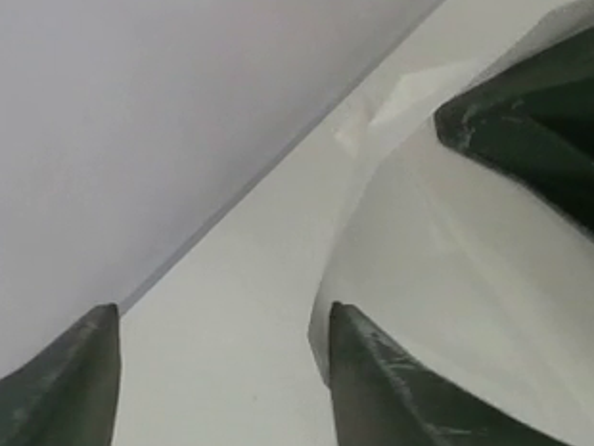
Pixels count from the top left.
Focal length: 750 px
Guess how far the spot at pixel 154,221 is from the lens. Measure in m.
Estimated at 0.738 meters.
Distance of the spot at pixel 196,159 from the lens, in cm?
Approximately 71.9 centimeters.
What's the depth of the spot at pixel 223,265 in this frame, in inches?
Looks like 28.3 inches.
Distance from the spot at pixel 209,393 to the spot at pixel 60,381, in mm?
I'd say 573 millimeters.
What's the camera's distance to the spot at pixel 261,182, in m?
The depth is 0.744 meters.
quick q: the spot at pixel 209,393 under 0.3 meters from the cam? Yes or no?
No
